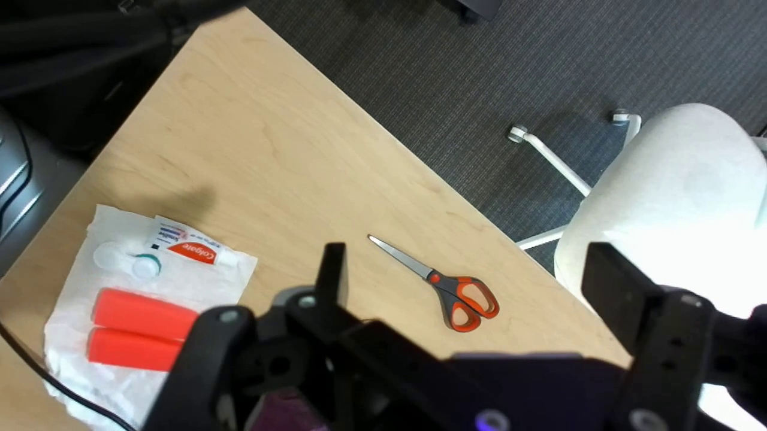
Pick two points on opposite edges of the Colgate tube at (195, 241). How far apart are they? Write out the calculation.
True size: about 3.2 cm
Endpoints: (190, 259), (198, 231)
Size in pixels = sqrt((198 - 190)^2 + (259 - 231)^2) = 29 px
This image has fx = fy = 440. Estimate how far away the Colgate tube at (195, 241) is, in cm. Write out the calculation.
Distance from the camera = focal length * true size / size in pixels = 440 * 3.2 / 29 = 48.6 cm
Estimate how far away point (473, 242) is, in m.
0.58
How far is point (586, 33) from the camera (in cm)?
133.6
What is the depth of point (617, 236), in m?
0.97
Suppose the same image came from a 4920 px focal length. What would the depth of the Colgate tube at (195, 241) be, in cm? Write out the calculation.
Distance from the camera = focal length * true size / size in pixels = 4920 * 3.2 / 29 = 542.9 cm
